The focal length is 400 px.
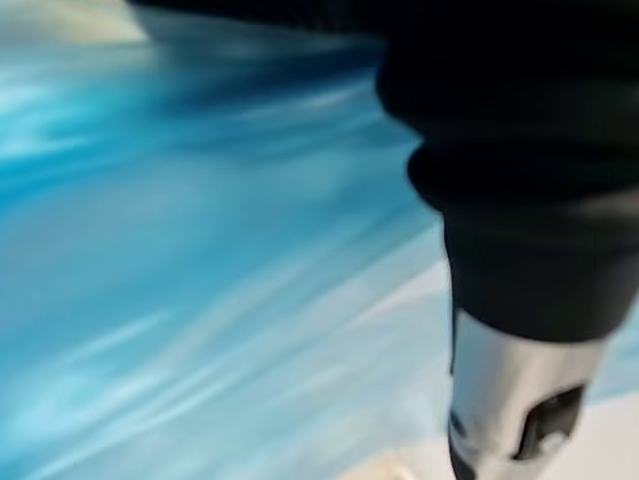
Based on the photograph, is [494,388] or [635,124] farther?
[494,388]

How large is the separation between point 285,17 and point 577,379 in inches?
4.45

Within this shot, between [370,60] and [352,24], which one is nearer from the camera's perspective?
[352,24]

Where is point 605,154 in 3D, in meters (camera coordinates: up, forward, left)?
(0.017, 0.080, -0.059)

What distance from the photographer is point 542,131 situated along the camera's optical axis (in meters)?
0.07

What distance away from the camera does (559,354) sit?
9.8cm

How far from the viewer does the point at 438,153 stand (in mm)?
81

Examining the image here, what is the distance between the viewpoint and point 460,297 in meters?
0.12

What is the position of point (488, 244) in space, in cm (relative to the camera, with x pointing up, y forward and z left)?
(-0.1, 10.1, -4.4)

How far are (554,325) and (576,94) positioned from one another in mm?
56

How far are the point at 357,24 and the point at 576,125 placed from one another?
4.3cm

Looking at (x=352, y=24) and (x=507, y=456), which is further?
(x=507, y=456)

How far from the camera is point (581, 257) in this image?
0.305 feet

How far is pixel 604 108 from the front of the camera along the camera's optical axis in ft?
0.23

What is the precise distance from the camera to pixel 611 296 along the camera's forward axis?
9.7 centimetres

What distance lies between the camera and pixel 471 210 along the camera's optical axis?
0.306 feet

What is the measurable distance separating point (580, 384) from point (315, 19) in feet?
0.34

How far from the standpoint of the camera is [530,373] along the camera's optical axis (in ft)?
0.32

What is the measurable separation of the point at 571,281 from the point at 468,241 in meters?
0.03

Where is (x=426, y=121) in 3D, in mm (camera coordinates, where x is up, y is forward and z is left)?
(22, 74, -20)

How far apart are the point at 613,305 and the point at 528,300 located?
2.1 cm
